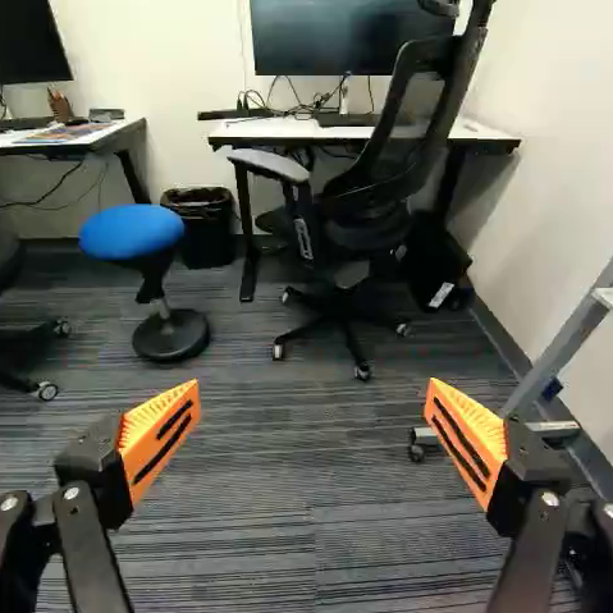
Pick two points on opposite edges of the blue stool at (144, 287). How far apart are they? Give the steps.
Physical size: about 59.9 cm
Edges: (124, 204), (163, 361)
Apparent size = sqrt((163 - 124)^2 + (361 - 204)^2) = 162 px
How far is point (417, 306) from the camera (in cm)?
161.7
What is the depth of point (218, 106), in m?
1.54
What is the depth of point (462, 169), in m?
1.63
